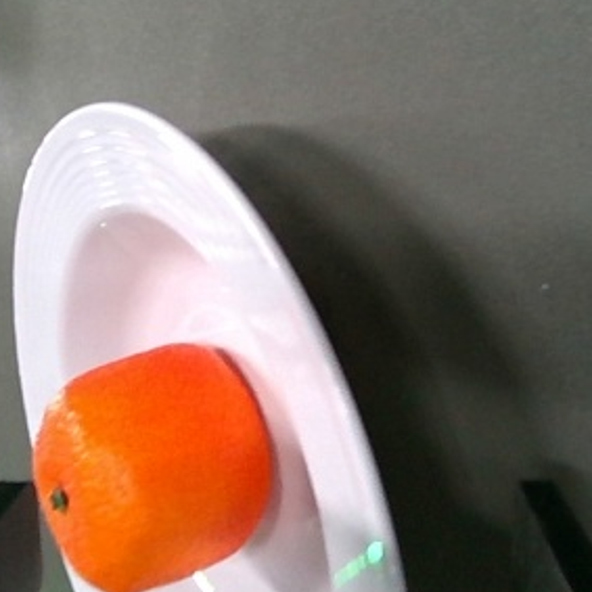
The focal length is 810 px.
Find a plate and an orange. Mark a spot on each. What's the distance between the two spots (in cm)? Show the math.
Plate: at (143, 249), depth ≈ 25.2 cm
Orange: at (151, 448), depth ≈ 20.8 cm
Difference in the image plane ≈ 5.1 cm
Depth difference = 25.2 − 20.8 = 4.4 cm
Total distance = √(difference in the image plane² + depth difference²) = √(5.1² + 4.4²) = 6.7 cm
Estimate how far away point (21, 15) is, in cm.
35.5
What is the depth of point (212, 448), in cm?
21.4
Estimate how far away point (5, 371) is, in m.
0.476
